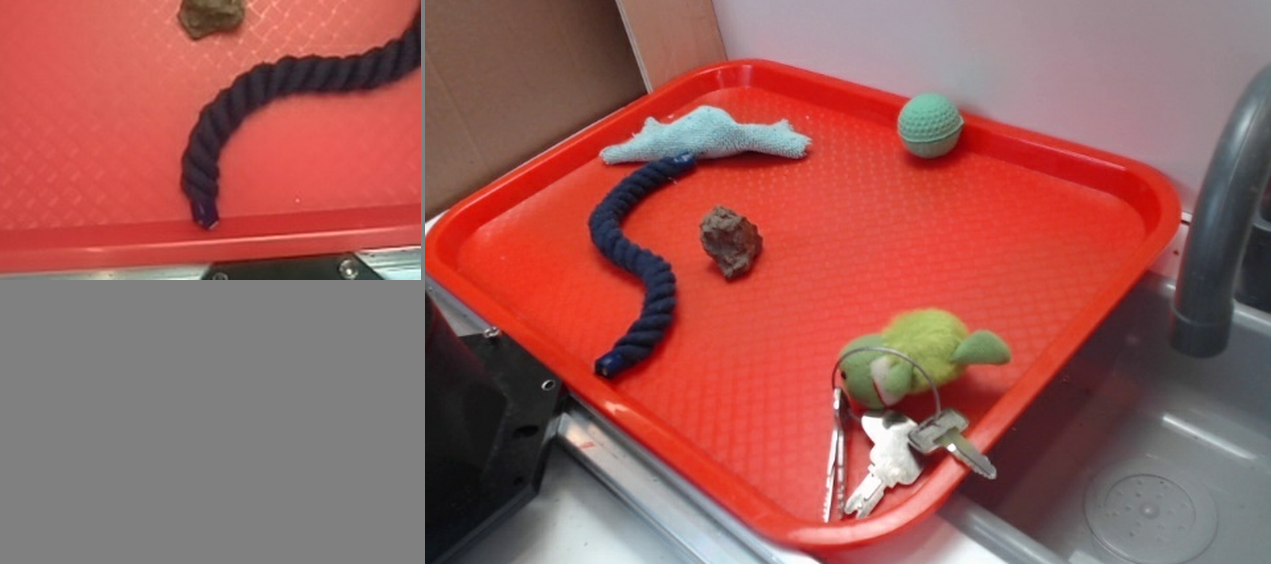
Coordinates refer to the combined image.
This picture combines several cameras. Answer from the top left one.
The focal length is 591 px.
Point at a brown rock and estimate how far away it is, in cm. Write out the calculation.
Pixel: (214, 0)
Opposite edges: (181, 1), (245, 1)
Apparent size = 245 - 181 = 64 px
Actual size ≈ 3.1 cm
Distance from the camera = focal length · actual size / apparent size = 591 · 3.1 / 64 = 28.6 cm
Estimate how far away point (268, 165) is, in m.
0.29
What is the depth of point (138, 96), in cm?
29.7
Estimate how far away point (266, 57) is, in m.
0.30
